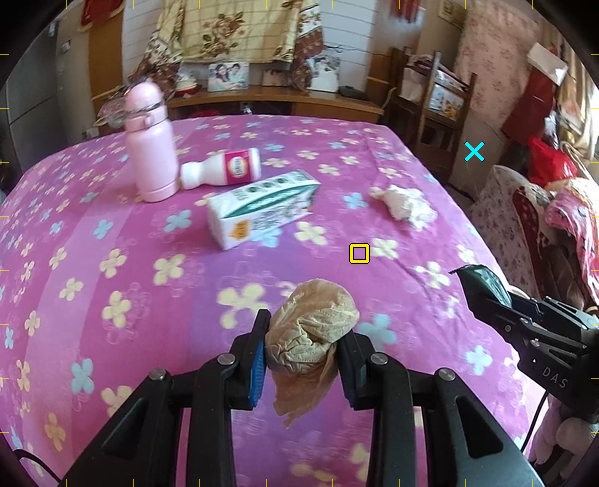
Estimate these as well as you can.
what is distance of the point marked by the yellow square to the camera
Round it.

It's about 25 centimeters away.

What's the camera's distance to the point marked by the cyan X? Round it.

It's roughly 111 centimeters from the lens.

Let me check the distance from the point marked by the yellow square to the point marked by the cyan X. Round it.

Approximately 159 centimeters.

